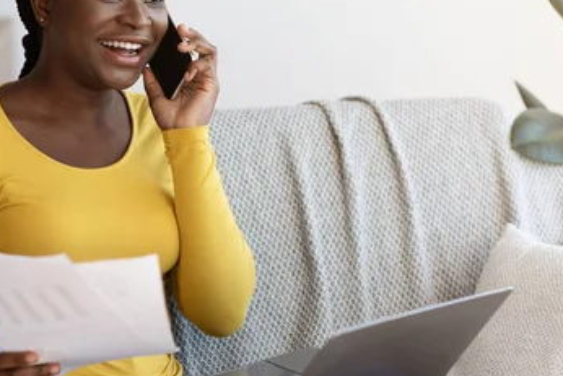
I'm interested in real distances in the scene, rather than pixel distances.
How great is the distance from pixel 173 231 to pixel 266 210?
26 cm

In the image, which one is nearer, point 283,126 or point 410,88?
point 283,126

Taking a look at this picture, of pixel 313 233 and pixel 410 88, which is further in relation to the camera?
pixel 410 88

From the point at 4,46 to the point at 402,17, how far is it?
1089 mm

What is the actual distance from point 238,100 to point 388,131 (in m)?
1.71

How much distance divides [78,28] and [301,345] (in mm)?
573

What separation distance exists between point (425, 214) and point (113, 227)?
0.56m

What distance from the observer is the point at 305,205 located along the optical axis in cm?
209

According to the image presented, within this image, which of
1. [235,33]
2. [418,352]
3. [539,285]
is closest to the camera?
[418,352]

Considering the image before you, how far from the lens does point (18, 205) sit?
1.75m

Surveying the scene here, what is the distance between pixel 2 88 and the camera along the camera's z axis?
6.10 ft

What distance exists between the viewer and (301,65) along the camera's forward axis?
3.86 metres

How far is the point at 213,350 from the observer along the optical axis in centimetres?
202

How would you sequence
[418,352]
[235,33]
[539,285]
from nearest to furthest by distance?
[418,352] → [539,285] → [235,33]

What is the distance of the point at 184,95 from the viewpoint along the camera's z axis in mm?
1914

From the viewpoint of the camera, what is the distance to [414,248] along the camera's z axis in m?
2.11

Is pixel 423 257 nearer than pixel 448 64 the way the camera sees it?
Yes

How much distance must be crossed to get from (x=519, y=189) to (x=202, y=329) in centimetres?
58

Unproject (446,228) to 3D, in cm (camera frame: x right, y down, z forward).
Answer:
(25, 6, 214)

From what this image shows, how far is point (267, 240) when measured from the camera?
2.07 metres

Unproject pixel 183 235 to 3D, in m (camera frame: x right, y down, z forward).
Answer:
(-0.13, 0.06, 1.85)

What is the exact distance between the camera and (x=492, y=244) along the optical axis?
214cm

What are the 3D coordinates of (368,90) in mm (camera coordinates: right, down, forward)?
(241, -271, 3892)
